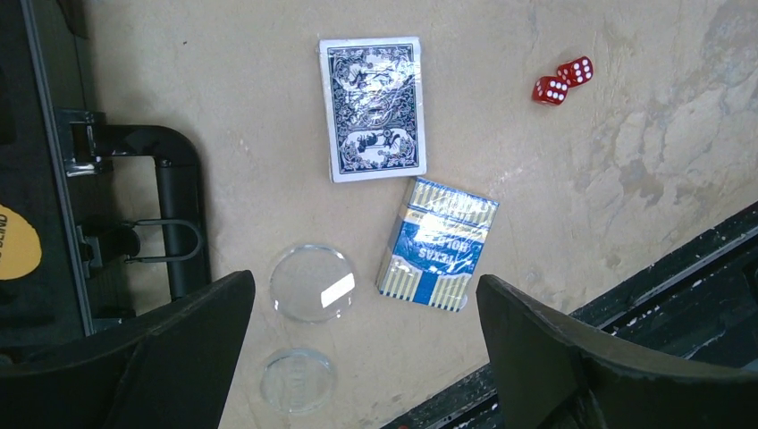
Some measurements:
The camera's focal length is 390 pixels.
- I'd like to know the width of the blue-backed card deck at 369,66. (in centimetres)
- 6.3 cm
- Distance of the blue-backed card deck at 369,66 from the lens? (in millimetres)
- 247 mm
